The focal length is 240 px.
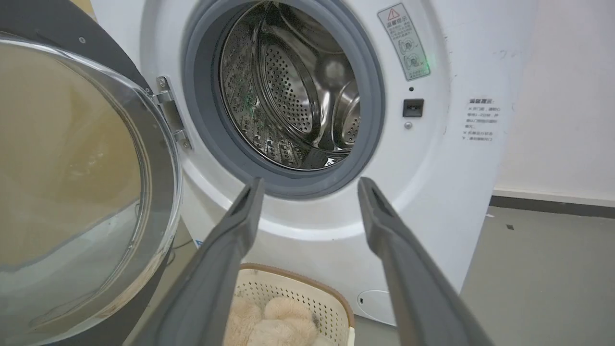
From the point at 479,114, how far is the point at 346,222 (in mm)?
248

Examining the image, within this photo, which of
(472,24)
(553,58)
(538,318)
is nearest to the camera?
(472,24)

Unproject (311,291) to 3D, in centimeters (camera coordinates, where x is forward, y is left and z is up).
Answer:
(47.4, -1.2, -24.4)

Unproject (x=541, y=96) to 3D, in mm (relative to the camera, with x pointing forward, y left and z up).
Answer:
(591, -627, 197)

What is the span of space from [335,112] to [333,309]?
52.0 cm

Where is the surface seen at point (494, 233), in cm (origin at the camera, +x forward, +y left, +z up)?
(68.4, -56.7, -18.7)

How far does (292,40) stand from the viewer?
0.661 meters

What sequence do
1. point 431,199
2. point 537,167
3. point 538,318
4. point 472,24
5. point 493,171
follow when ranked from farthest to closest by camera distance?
point 537,167 > point 538,318 > point 431,199 > point 493,171 > point 472,24

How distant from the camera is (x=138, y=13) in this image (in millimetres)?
345

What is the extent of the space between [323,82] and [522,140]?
60.1 centimetres

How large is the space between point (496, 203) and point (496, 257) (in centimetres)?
22.7

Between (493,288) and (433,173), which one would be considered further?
(493,288)

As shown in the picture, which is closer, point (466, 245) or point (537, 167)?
point (466, 245)

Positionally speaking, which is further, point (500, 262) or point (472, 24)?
point (500, 262)

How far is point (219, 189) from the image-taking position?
502mm

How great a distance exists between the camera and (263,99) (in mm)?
760

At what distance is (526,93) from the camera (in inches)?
23.73

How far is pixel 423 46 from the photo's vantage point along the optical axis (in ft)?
0.809

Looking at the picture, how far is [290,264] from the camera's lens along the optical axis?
50.7 cm

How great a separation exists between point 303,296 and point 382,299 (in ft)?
0.525

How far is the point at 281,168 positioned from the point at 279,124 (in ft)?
1.067

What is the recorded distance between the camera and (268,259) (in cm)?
52.8

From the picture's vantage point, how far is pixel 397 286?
67mm
